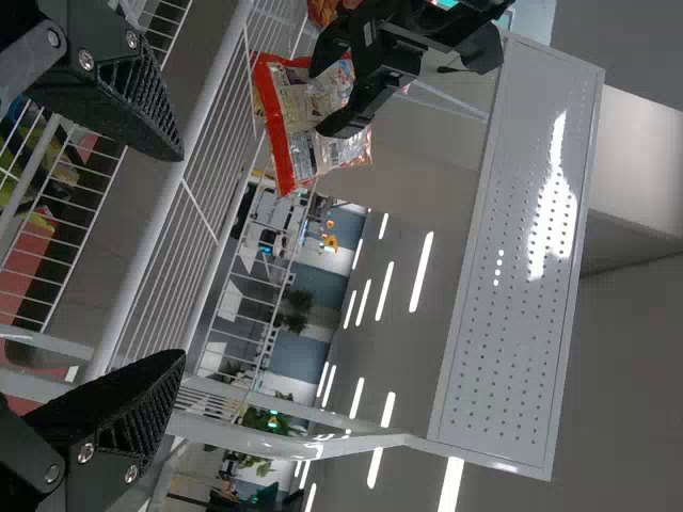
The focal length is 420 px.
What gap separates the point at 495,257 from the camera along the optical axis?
0.639 meters

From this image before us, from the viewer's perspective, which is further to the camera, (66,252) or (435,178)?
(435,178)

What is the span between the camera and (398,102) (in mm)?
1820

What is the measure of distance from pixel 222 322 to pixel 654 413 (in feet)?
18.079

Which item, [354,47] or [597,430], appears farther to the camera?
[597,430]

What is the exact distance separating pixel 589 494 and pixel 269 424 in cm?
670.0

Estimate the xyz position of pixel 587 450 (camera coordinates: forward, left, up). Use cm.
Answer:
(213.4, -123.6, -101.5)

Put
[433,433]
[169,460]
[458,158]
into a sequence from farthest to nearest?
[169,460], [458,158], [433,433]

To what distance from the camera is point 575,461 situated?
219.0 centimetres

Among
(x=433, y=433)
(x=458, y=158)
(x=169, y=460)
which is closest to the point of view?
(x=433, y=433)

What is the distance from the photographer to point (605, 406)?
2104mm

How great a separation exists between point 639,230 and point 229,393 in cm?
201.0

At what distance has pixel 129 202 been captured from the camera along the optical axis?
25.78 inches

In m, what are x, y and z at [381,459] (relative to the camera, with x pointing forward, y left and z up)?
(5.137, -0.432, -2.535)

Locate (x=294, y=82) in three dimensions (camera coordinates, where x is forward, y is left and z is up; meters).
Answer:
(0.515, 0.064, 0.211)

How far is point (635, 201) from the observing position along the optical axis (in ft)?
6.142

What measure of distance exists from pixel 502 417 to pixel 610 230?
68.03 inches

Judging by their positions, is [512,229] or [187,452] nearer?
[512,229]

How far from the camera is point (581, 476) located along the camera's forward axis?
212.3cm

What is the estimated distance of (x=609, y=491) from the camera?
1.939 meters

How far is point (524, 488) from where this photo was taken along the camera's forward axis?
2.502 m

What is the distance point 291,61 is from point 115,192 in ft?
1.052
